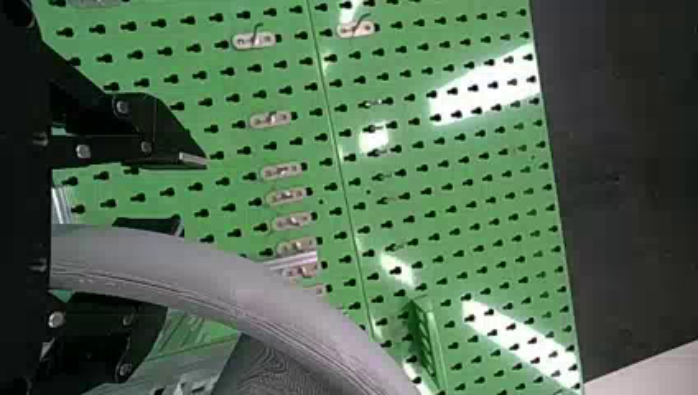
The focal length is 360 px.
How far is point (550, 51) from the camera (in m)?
1.007
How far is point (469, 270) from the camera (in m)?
0.786
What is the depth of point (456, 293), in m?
0.779
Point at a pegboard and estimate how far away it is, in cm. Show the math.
Position in the image: (415, 134)
Edges: (76, 197), (555, 197)
Size in the image = 555 - 76 = 479 px
Physical size ≈ 98.6 cm
Distance = focal length * physical size / size in the image = 360 * 98.6 / 479 = 74.1 cm
